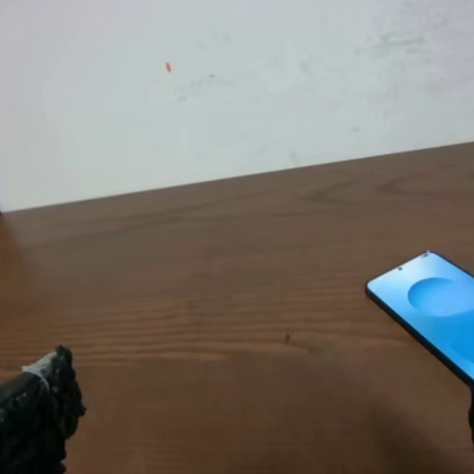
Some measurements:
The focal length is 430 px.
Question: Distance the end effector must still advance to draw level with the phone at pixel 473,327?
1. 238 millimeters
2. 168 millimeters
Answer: 2.

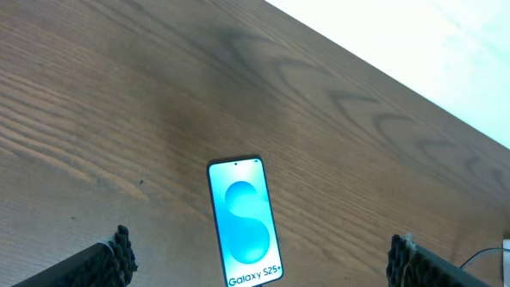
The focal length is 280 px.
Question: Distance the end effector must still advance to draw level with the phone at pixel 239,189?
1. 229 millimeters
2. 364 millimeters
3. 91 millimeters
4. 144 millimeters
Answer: 1.

